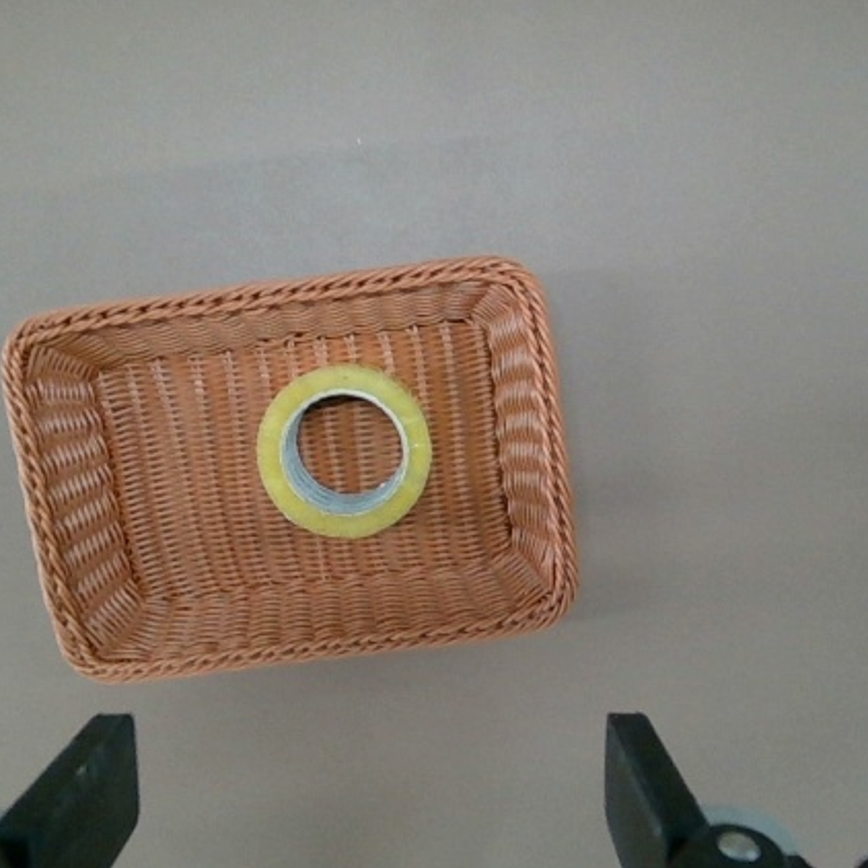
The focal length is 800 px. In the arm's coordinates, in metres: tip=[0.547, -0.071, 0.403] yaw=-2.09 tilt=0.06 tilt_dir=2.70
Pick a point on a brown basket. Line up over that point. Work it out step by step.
Brown basket: at (173, 566)
Spot straight below the gripper: (405, 445)
Offset right in the picture ≈ -0.170 m
Offset up in the picture ≈ -0.094 m
Picture right, in the arm's axes = (cos(yaw), sin(yaw)) = (cos(-2.09), sin(-2.09)) = (-0.496, -0.868)
Picture up, in the arm's axes = (-sin(yaw), cos(yaw)) = (0.868, -0.496)
Move = offset right * picture right + offset up * picture up = -0.170 * (-0.496, -0.868) + (-0.094) * (0.868, -0.496) = (0.003, 0.194) m
New position = tip + move = (0.547, -0.071) + (0.003, 0.194) = (0.550, 0.123) m
Distance to move = sqrt(0.003^2 + 0.194^2) = 0.194 m
Lined up before moving (within 0.02 m)? 0.194 >= 0.02, so no
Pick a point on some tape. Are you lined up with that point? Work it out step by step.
Tape: at (319, 509)
Spot straight below the gripper: (405, 445)
Offset right in the picture ≈ -0.057 m
Offset up in the picture ≈ -0.042 m
Picture right, in the arm's axes = (cos(yaw), sin(yaw)) = (cos(-2.09), sin(-2.09)) = (-0.496, -0.868)
Picture up, in the arm's axes = (-sin(yaw), cos(yaw)) = (0.868, -0.496)
Move = offset right * picture right + offset up * picture up = -0.057 * (-0.496, -0.868) + (-0.042) * (0.868, -0.496) = (-0.008, 0.070) m
New position = tip + move = (0.547, -0.071) + (-0.008, 0.070) = (0.539, -0.001) m
Distance to move = sqrt((-0.008)^2 + 0.070^2) = 0.070 m
Lined up (within 0.02 m)? 0.070 >= 0.02, so no
